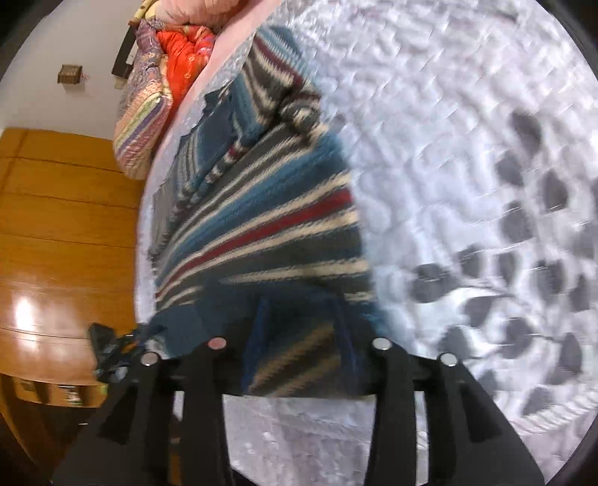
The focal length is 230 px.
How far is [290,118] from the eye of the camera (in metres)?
0.171

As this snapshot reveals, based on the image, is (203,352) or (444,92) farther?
(444,92)

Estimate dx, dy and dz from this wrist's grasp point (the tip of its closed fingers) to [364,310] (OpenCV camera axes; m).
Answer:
(0.037, 0.002, 0.000)

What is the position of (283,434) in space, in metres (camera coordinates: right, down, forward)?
(-0.018, 0.197, 0.176)

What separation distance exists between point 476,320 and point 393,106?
141 mm

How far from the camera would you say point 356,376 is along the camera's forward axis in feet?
0.217

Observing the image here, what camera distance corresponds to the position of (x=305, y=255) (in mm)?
159

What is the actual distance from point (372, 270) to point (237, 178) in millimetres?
172

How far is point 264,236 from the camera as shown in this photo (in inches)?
7.52

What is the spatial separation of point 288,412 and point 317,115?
0.258m

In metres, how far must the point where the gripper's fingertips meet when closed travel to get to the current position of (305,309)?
0.024

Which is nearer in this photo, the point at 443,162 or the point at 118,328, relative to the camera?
the point at 443,162

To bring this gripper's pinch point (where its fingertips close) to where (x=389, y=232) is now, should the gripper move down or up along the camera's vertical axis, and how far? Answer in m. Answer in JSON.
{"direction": "up", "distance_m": 0.044}

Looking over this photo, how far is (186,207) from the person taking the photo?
1.019ft

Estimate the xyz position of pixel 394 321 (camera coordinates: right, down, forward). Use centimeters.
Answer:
(5.4, 4.4, 12.0)

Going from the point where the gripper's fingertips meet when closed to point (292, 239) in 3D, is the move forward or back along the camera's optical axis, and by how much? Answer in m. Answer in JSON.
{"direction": "forward", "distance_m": 0.039}

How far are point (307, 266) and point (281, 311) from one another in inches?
1.58

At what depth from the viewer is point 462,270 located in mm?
97

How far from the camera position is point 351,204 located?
0.444 feet

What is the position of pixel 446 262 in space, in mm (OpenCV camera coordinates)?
(77, 9, 103)

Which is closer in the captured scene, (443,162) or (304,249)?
(443,162)

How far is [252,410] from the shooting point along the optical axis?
0.216m

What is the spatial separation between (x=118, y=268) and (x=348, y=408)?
2.076 metres

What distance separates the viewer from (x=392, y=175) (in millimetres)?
124

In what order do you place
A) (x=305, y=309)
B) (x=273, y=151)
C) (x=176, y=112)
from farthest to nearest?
(x=176, y=112)
(x=273, y=151)
(x=305, y=309)

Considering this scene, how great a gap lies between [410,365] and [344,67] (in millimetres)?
215

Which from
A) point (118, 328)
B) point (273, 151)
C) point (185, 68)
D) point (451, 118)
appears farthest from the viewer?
point (118, 328)
